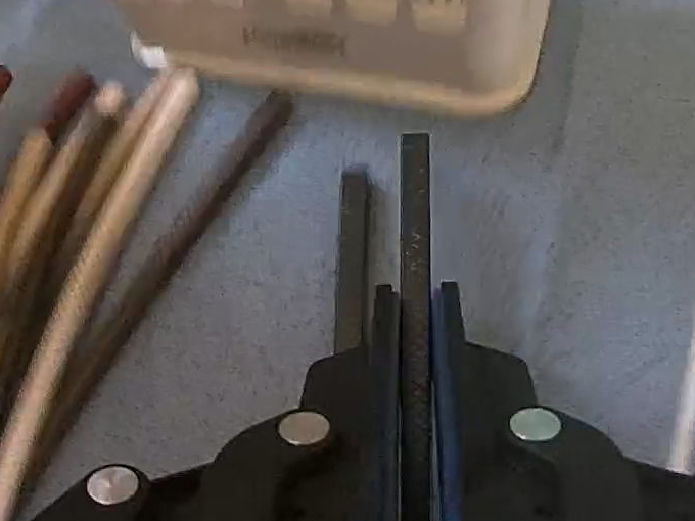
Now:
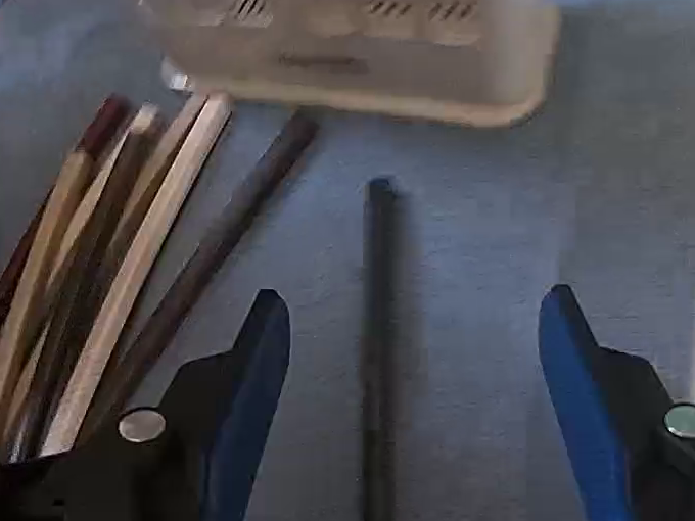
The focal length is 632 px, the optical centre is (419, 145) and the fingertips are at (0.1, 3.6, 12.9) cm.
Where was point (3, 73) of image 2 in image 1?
out of view
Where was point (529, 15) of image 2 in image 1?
out of view
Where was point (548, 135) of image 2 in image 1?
[537, 123]
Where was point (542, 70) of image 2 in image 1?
[532, 55]
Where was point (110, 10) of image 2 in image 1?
out of view
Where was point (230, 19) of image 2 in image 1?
out of view
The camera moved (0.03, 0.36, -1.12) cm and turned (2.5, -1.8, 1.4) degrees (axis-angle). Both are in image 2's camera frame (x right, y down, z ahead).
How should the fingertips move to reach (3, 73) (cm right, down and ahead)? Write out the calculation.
Same point in image 1: out of view, so can't triangulate
Estimated depth ~ 21.4 cm
Right of the camera ~ -16.8 cm
Down from the camera ~ -2.9 cm
Offset = (right, down, depth) - fingertips = (-16.8, -2.9, 21.4) - (0.1, 3.6, 12.9) = (-16.9, -6.5, 8.5) cm
Between the fingers? no
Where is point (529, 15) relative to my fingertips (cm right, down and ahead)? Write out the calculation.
Same point in image 1: out of view, so can't triangulate
Estimated depth ~ 16.3 cm
Right of the camera = (x - centre x) * depth / focal length = (529 - 419) * 16.3 / 632 = 2.8 cm
Down from the camera = (y - centre y) * depth / focal length = (15 - 145) * 16.3 / 632 = -3.4 cm
Offset = (right, down, depth) - fingertips = (2.8, -3.4, 16.3) - (0.1, 3.6, 12.9) = (2.7, -7.0, 3.4) cm
Between the fingers? no
